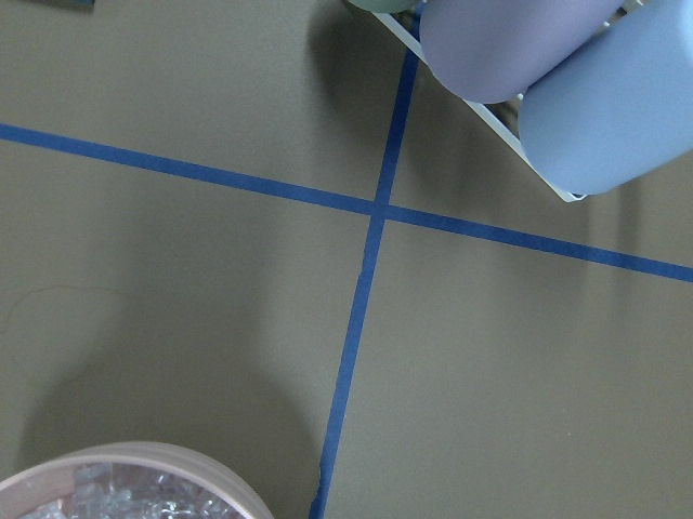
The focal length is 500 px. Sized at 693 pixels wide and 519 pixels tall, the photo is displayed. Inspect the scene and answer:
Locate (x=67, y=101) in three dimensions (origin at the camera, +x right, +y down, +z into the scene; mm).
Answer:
(-187, -105, 334)

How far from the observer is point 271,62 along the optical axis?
1.116ft

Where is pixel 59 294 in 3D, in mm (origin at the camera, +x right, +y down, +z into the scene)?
(-194, 25, 336)

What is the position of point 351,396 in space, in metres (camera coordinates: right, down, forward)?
(0.002, 0.096, 0.347)

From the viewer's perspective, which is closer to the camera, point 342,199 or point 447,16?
point 447,16

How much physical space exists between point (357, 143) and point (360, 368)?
6.12 inches

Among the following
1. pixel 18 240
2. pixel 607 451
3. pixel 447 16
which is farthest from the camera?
pixel 607 451

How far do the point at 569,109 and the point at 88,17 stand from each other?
0.309 meters

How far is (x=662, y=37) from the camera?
0.203m

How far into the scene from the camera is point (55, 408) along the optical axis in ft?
1.105

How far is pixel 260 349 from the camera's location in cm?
34.3

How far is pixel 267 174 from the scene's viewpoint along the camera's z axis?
13.43 inches

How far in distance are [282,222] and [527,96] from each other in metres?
0.172

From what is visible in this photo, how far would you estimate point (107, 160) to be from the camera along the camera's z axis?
0.336 metres

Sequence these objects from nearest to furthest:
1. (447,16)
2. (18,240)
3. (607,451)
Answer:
(447,16) → (18,240) → (607,451)

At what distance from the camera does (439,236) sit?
1.141ft

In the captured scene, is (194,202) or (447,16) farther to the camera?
(194,202)

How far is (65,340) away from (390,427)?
22.9 cm

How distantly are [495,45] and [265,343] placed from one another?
229mm

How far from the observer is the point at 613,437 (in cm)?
35.7

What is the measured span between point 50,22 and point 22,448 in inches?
11.31

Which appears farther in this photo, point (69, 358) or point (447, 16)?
point (69, 358)

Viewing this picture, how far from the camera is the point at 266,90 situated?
34.0cm
